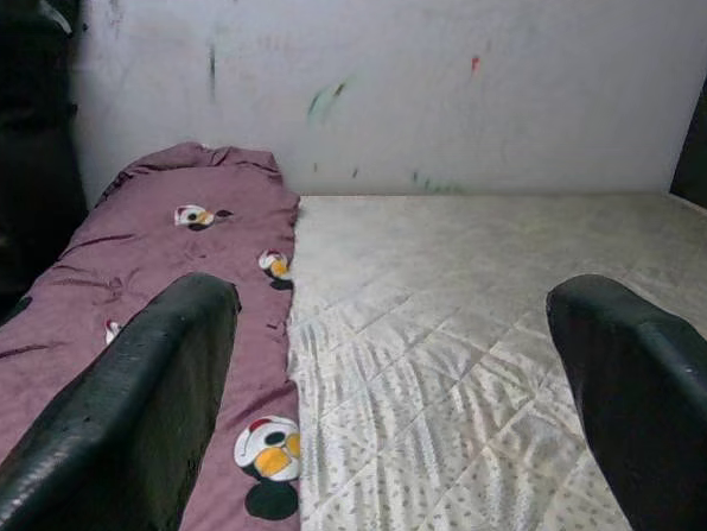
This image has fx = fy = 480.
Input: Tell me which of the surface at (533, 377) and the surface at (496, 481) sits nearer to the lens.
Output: I'd say the surface at (496, 481).
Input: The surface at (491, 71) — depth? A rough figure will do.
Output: That's 1.31 meters.
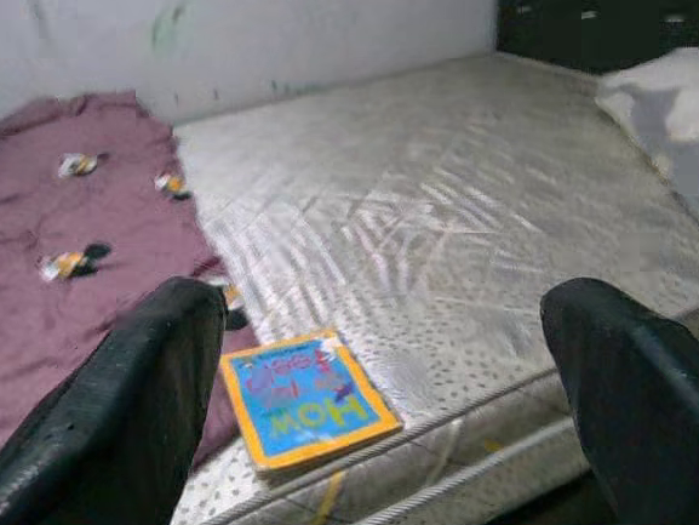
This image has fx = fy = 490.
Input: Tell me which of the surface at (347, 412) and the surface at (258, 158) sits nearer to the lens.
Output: I'd say the surface at (347, 412).
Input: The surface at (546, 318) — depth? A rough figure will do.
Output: That's 0.10 meters.
